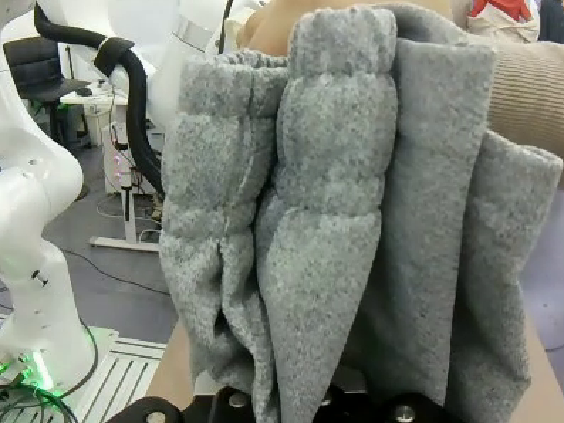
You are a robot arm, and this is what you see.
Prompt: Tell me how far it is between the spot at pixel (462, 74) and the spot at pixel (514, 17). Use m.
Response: 4.126 m

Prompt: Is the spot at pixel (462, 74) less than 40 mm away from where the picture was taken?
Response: no

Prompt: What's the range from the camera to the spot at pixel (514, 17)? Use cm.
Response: 350.5 cm

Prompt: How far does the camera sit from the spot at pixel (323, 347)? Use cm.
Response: 8.7 cm

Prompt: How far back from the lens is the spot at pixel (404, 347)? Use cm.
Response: 9.7 cm

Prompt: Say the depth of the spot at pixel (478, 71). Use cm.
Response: 7.8 cm

